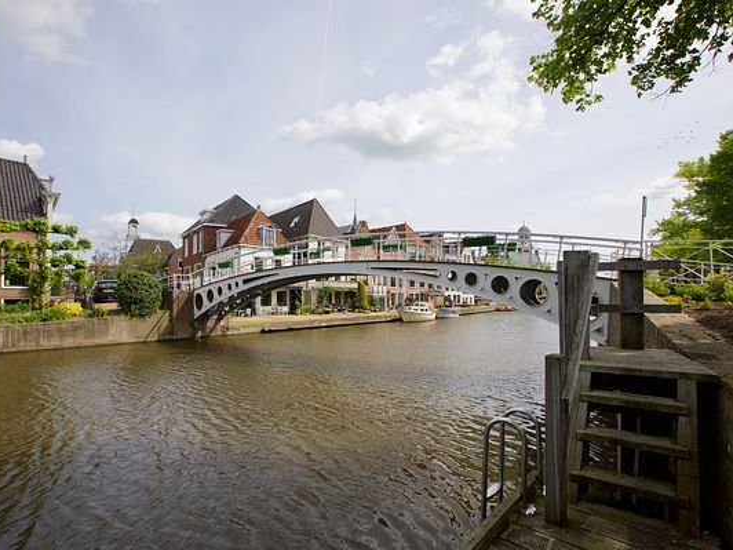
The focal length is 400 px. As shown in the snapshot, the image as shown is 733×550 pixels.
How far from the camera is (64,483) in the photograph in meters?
6.12

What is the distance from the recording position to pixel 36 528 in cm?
502

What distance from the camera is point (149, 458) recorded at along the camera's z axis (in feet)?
22.9

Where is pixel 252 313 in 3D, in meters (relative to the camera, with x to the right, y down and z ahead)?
(-9.09, 3.11, 32.22)

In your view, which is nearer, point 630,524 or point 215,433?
point 630,524

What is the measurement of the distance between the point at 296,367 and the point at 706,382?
13033 mm

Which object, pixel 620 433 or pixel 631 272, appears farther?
pixel 631 272

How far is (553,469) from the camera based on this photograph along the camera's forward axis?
9.47ft

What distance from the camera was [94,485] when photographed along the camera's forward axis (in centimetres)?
604

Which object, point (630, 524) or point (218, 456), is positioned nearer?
point (630, 524)

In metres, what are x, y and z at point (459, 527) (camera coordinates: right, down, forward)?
(1.13, 3.06, 4.81)

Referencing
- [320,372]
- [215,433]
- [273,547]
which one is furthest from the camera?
[320,372]

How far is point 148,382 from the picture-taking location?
12.5m

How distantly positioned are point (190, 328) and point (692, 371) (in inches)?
990

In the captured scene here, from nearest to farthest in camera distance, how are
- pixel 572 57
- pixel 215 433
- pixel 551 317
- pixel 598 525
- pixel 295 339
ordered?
pixel 598 525
pixel 572 57
pixel 215 433
pixel 551 317
pixel 295 339

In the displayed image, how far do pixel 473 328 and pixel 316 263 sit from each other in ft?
54.5

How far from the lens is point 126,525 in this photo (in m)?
5.06

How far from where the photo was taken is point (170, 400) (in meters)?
10.5

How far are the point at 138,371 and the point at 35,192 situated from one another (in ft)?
59.7

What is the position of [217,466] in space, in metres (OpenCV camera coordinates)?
(-2.45, 3.15, 6.62)

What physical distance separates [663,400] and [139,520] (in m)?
6.07

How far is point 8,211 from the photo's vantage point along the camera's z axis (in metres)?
23.1

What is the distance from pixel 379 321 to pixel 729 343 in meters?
29.8
